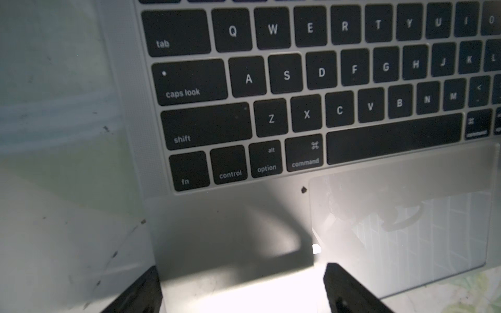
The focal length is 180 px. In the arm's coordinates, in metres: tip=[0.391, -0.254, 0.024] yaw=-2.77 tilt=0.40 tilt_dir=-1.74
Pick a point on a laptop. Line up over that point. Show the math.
Laptop: at (312, 118)
Going straight down, the gripper lands at: (243, 262)
Gap right in the picture ~ 0.036 m
Gap up in the picture ~ 0.074 m
Picture right, in the arm's axes = (cos(yaw), sin(yaw)) = (cos(-2.77), sin(-2.77)) = (-0.932, -0.363)
Picture up, in the arm's axes = (-sin(yaw), cos(yaw)) = (0.363, -0.932)
Move = gap right * picture right + gap up * picture up = 0.036 * (-0.932, -0.363) + 0.074 * (0.363, -0.932) = (-0.007, -0.082) m
Target = tip + move = (0.391, -0.254) + (-0.007, -0.082) = (0.384, -0.336) m
Distance to move = sqrt((-0.007)**2 + (-0.082)**2) = 0.082 m
Lined up before the move (within 0.02 m)? 0.082 >= 0.02, so no
